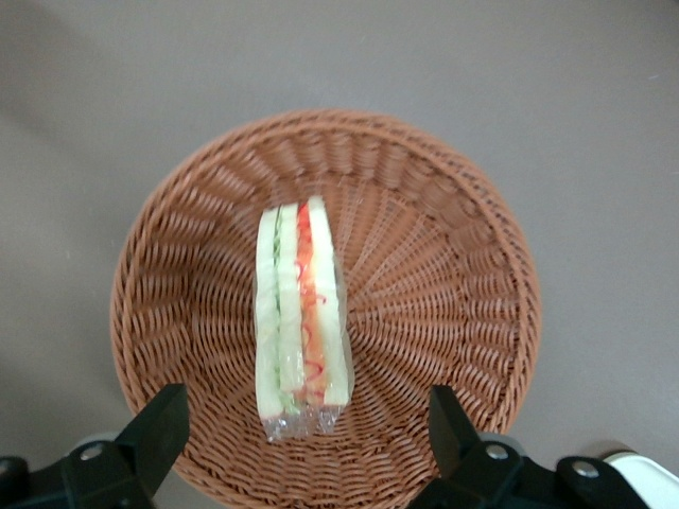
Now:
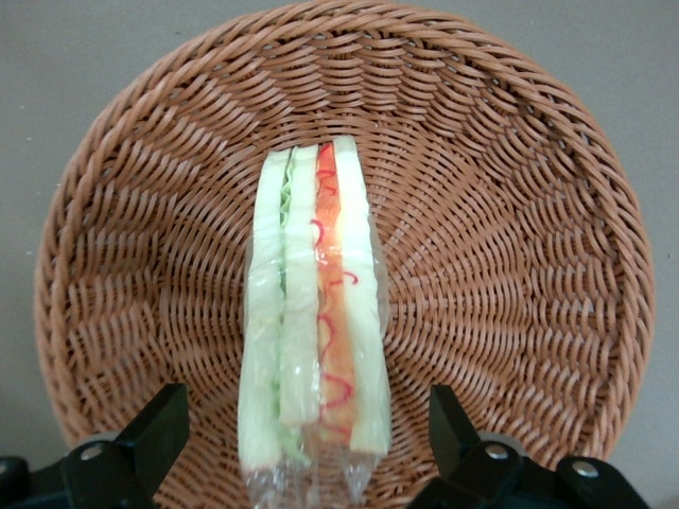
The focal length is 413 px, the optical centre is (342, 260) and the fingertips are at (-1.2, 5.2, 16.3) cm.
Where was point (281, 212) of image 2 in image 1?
[274, 257]
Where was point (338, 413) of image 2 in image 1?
[314, 383]
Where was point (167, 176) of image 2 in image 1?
[193, 233]
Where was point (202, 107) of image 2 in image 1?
[215, 185]
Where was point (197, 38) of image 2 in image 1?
[210, 142]
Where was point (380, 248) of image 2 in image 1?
[344, 275]
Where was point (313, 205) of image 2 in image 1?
[295, 250]
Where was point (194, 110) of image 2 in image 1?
[210, 187]
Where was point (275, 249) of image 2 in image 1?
[271, 283]
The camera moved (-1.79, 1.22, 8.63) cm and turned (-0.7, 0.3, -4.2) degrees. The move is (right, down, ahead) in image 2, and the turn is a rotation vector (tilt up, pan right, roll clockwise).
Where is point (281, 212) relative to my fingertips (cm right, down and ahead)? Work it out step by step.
Same point in image 1: (274, 257)
Lens distortion: small
Corrected for the turn = (274, 257) rotated by (0.7, -0.3, 4.2) degrees = (272, 247)
Shift in y = 247 − 212 = 35 px
Pixels from centre = 247 − 260 = -13 px
Depth = (focal length × move down − pixels from centre × move ahead) ÷ shift = (413 × 1.22 − (-13) × 8.63) ÷ 35 = (503.86 − (-112.19)) ÷ 35 = 616.05 ÷ 35 = 17.6 cm
Right of the camera = (x − centre x) × depth ÷ focal length = (281 − 342) × 17.6 ÷ 413 = -2.6 cm
Down from the camera = (y − centre y) × depth ÷ focal length = (212 − 260) × 17.6 ÷ 413 = -2.0 cm
Offset = (right, down, depth) − fingertips = (-2.6, -2.0, 17.6) − (-1.2, 5.2, 16.3) = (-1.4, -7.2, 1.3) cm
Would the fingertips close on that exact spot? no
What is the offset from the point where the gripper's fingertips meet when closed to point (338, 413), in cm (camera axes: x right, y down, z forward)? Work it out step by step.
Same point in image 1: (314, 383)
Lens distortion: small
Corrected for the turn = (314, 383) rotated by (0.7, -0.3, 4.2) degrees = (303, 375)
Shift in y = 375 − 413 = -38 px
Pixels from centre = 375 − 260 = 115 px
Depth = (focal length × move down − pixels from centre × move ahead) ÷ shift = (413 × 1.22 − 115 × 8.63) ÷ (-38) = (503.86 − 992.45) ÷ (-38) = -488.59 ÷ (-38) = 12.9 cm
Right of the camera = (x − centre x) × depth ÷ focal length = (338 − 342) × 12.9 ÷ 413 = -0.1 cm
Down from the camera = (y − centre y) × depth ÷ focal length = (413 − 260) × 12.9 ÷ 413 = 4.8 cm
Offset = (right, down, depth) − fingertips = (-0.1, 4.8, 12.9) − (-1.2, 5.2, 16.3) = (1.1, -0.4, -3.4) cm
Would the fingertips close on that exact spot? maybe
